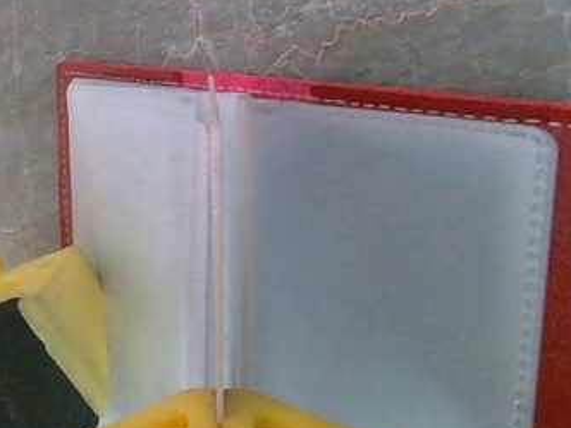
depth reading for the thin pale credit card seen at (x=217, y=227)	136 mm.
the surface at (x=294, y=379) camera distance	132 mm.
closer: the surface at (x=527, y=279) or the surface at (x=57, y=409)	The surface at (x=527, y=279).
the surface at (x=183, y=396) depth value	88 mm.
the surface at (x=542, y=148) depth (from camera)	91 mm.
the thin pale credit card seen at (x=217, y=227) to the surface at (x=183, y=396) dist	52 mm.
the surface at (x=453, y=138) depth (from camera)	100 mm.
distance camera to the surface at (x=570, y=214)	90 mm.
